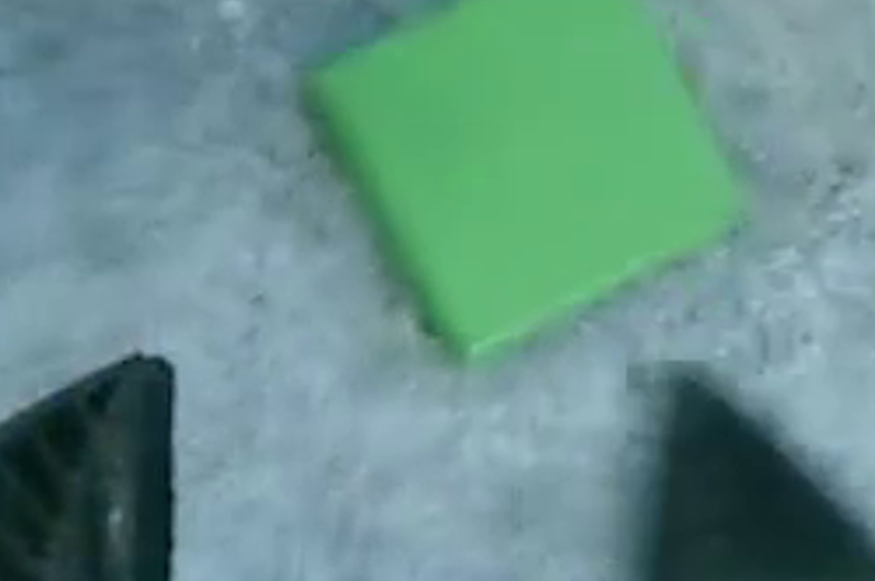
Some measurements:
- The green square — how wide is it in reality?
- 38 mm.
